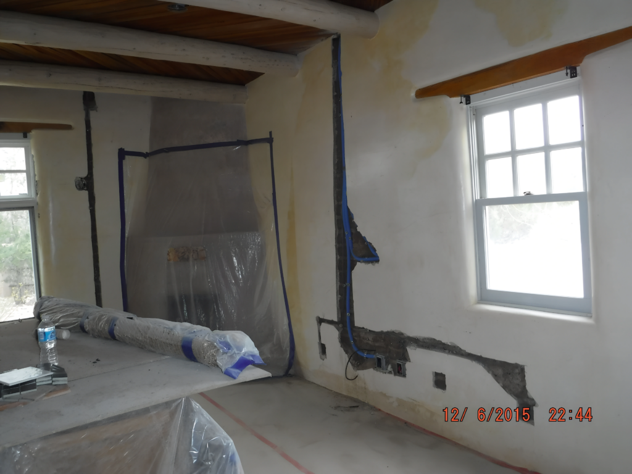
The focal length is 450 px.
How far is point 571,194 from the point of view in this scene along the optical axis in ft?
7.47

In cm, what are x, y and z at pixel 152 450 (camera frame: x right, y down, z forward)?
(-69, 90, 188)

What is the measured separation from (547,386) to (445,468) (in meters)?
0.74

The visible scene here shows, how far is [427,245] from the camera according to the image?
292cm

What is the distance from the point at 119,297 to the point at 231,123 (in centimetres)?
227

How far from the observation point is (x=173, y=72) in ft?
13.9

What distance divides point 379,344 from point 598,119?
2043 mm

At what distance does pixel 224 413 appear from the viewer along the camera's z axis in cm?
345

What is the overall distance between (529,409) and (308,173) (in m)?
2.45

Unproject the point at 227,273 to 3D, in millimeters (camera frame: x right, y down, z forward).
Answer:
(-881, 365, 4445)

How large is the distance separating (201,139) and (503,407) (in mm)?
3752

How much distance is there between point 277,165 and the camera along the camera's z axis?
4336mm

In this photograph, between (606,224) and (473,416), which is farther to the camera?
(473,416)

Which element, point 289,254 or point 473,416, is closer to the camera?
point 473,416

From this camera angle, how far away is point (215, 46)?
138 inches

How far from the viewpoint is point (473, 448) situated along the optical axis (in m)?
2.71

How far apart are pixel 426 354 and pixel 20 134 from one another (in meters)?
4.66

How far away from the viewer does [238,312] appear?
14.6ft

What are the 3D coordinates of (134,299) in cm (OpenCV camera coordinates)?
(-199, 69, 489)

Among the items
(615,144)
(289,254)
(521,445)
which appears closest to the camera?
(615,144)

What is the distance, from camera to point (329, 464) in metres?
2.67

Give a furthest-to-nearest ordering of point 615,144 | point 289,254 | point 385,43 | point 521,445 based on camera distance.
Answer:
point 289,254, point 385,43, point 521,445, point 615,144

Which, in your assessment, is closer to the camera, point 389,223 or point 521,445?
point 521,445
